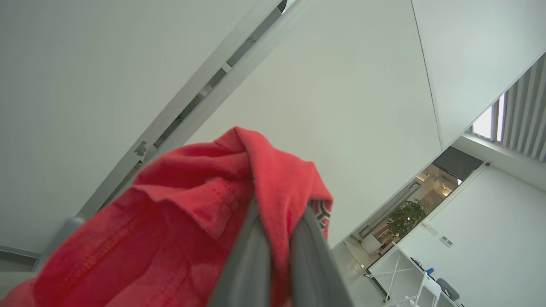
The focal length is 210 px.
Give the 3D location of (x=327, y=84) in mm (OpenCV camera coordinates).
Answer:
(151, -187, 575)

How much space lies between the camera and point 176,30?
0.393 m

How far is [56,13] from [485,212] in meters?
4.216

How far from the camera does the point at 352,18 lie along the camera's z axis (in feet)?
1.636

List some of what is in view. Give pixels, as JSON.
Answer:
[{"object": "held garment", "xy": [170, 222]}]

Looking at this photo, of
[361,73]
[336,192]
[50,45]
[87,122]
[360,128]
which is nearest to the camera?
[50,45]

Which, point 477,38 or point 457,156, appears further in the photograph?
point 457,156

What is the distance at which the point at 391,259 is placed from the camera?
10.951 feet

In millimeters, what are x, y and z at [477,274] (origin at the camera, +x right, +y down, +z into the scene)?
(2592, 1549, 2497)

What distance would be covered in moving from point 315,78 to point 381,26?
21.9cm

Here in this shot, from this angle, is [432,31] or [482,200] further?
[482,200]

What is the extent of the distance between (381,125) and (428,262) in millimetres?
3280

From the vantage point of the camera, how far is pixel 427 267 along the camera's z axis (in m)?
2.877

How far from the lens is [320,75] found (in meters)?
0.553

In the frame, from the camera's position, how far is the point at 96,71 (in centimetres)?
38.0

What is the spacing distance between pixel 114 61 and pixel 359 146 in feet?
2.437

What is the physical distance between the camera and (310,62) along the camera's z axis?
52.3cm

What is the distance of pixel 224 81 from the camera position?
18.75 inches
